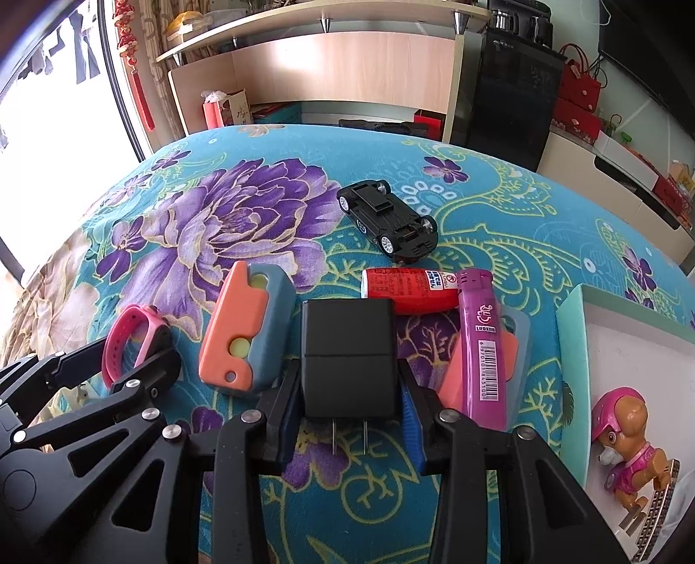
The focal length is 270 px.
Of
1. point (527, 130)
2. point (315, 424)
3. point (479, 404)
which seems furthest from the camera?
point (527, 130)

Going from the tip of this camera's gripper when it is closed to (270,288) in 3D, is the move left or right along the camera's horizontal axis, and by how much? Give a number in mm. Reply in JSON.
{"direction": "left", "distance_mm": 39}

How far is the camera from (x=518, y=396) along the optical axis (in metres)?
0.099

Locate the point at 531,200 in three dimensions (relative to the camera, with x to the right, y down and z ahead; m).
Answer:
(0.173, -0.092, 0.194)

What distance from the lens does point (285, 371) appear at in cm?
12.2

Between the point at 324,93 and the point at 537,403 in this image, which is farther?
the point at 324,93

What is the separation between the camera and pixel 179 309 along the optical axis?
0.475 ft

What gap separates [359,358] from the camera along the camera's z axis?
4.06 inches

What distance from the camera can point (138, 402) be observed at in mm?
78

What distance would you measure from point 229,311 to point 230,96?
1344 mm

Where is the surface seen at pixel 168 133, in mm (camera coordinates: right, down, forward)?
(-937, -870, 966)

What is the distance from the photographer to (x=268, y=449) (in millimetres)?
66

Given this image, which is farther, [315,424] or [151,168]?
[151,168]

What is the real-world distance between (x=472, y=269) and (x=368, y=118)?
5.008ft

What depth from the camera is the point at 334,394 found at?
98 millimetres

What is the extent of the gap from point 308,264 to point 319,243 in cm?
1.9

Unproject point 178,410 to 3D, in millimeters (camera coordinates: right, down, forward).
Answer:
(-86, 57, 108)

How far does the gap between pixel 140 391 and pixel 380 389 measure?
0.327 ft

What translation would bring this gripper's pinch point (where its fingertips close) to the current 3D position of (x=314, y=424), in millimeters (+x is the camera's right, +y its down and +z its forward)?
(-15, 20, -19)

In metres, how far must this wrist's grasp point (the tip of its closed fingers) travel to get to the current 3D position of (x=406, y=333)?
0.036

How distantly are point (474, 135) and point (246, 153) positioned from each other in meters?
1.019

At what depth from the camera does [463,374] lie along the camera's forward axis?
10.1 cm

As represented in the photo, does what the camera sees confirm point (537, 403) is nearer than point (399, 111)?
Yes

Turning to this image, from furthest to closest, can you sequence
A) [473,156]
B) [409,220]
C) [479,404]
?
[473,156]
[409,220]
[479,404]

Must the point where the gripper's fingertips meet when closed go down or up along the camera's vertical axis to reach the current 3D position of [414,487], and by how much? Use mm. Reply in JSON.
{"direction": "down", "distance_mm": 46}

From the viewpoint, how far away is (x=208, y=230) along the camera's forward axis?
18.6 centimetres

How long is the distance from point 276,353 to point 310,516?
3.01 inches
